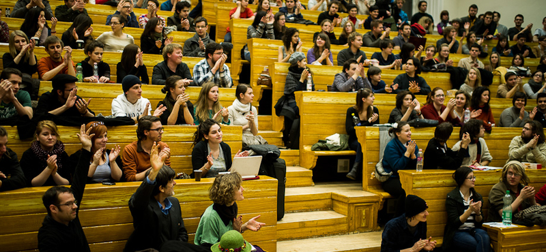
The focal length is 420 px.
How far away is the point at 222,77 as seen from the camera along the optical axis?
4.87 m

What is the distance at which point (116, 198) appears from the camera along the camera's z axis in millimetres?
2787

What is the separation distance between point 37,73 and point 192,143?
1906mm

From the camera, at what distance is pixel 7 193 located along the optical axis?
8.26ft

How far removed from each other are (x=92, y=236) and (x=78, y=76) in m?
2.06

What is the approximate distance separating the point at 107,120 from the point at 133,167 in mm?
467

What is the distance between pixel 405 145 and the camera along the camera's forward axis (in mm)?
4234

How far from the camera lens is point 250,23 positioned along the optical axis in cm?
636

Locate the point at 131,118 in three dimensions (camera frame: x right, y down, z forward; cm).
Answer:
(-118, -7, 354)

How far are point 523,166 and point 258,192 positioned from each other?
9.30 feet

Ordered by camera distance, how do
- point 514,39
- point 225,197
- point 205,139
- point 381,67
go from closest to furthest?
1. point 225,197
2. point 205,139
3. point 381,67
4. point 514,39

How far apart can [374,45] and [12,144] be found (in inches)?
208

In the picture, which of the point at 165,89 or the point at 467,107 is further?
the point at 467,107

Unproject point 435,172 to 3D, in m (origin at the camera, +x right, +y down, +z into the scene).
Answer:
(1.47, 0.42, 3.86)

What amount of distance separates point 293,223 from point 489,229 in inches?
67.1

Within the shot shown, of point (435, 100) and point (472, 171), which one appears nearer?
point (472, 171)

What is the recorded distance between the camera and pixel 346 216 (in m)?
3.99

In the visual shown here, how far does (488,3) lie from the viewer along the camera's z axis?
995 cm

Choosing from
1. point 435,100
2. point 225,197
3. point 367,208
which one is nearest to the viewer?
point 225,197

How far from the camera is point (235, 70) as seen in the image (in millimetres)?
6004

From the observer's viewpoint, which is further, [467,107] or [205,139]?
[467,107]

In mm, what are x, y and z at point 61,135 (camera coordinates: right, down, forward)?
(-1589, 69, 3195)

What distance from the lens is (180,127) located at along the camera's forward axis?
362cm
